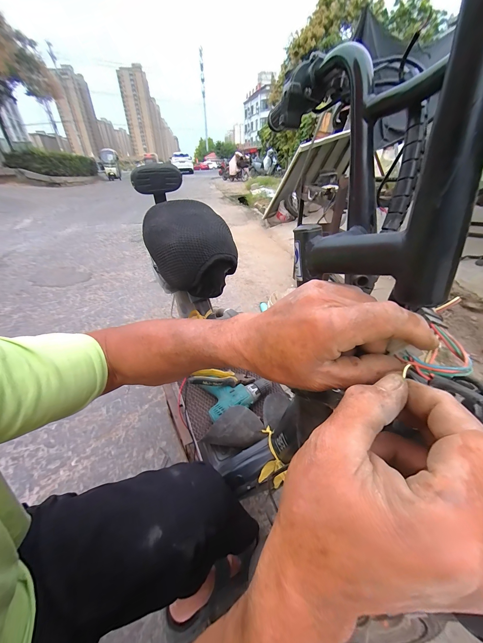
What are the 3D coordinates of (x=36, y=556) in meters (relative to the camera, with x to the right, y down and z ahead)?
(-0.269, 0.309, 0.310)

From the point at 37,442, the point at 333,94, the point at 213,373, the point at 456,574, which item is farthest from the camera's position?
the point at 37,442

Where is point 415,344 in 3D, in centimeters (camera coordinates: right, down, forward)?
(11.6, 1.5, 15.6)

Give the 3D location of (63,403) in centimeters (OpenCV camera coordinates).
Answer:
(-19.1, 8.9, 25.4)

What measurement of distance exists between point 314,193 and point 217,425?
160.1 centimetres

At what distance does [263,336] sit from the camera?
18.6cm

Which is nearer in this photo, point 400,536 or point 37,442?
point 400,536

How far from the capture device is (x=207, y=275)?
528 millimetres

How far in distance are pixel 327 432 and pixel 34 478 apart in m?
1.192

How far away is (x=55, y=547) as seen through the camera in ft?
1.041

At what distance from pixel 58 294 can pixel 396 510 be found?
266.0 centimetres

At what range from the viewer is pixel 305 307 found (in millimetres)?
162

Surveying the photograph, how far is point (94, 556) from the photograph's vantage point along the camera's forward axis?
1.037ft

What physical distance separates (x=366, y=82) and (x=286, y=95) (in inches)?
5.13

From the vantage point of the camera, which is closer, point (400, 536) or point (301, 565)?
point (400, 536)

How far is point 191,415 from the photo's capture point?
62.6 cm

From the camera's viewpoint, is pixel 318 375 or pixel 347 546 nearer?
pixel 347 546

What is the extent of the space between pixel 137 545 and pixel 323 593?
33.7 cm

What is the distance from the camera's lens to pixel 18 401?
0.223 metres

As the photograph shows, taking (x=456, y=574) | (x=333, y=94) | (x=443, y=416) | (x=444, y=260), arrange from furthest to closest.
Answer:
1. (x=333, y=94)
2. (x=444, y=260)
3. (x=443, y=416)
4. (x=456, y=574)

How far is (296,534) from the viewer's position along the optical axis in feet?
0.391

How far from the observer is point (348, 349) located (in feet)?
0.506

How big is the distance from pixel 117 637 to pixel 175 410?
509 millimetres
